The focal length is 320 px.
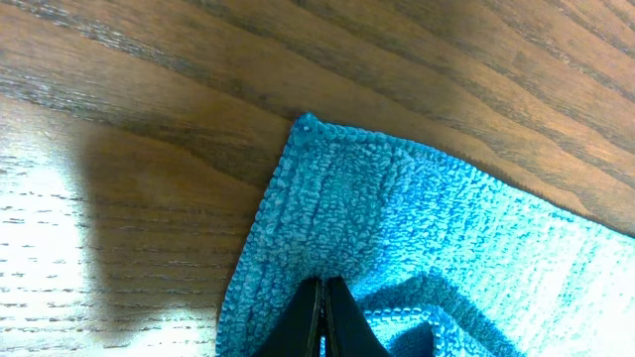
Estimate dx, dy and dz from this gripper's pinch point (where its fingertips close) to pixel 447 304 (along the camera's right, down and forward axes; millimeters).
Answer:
(47, 12, 21)

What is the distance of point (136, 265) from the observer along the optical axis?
0.253ft

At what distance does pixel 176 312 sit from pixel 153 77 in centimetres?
5.9

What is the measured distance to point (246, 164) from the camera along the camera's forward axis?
7.9 centimetres

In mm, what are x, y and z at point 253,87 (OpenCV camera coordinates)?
(-15, -21, 75)

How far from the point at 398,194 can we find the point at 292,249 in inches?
1.35

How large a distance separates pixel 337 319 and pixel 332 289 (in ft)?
0.051

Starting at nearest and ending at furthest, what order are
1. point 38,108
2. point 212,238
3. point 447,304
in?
point 38,108, point 212,238, point 447,304

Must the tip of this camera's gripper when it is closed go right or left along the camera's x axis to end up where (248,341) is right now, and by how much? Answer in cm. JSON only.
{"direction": "left", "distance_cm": 1.9}

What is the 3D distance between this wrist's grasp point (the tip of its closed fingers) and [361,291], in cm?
1.5

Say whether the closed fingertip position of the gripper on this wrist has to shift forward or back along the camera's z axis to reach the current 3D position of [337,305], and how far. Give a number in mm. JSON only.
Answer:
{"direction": "back", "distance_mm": 23}

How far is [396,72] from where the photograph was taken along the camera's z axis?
0.086m

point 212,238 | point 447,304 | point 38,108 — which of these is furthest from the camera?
point 447,304

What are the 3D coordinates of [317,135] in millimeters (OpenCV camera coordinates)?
(-1, -11, 82)

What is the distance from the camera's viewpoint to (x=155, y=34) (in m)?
0.065

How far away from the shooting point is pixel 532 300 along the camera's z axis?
135 mm

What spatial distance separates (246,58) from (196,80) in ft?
0.039

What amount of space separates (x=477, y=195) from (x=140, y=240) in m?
0.099

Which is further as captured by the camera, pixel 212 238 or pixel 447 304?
pixel 447 304

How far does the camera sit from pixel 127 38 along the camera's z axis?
6.3 cm

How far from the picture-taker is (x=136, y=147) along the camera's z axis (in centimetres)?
7.0

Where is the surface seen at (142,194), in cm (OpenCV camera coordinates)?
(-4.0, 0.4, 7.3)

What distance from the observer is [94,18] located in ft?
0.198

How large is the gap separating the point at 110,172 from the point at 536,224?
14.0cm

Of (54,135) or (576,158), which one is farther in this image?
(576,158)

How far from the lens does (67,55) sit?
61 millimetres

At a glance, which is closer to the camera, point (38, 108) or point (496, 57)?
point (38, 108)
